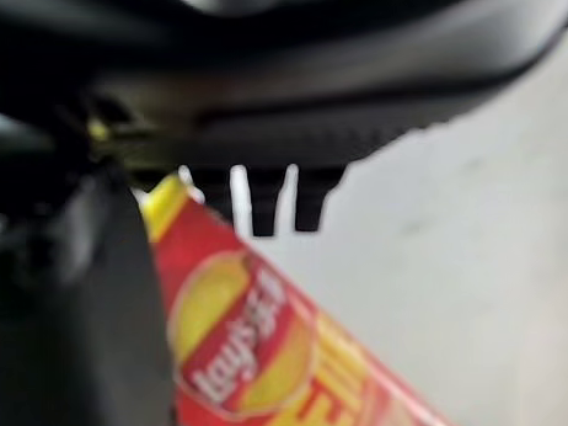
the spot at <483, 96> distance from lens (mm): 63
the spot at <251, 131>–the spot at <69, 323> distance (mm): 44
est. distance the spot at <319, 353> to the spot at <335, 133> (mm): 92
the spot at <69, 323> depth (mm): 57
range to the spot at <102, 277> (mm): 62
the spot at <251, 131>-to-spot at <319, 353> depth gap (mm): 68
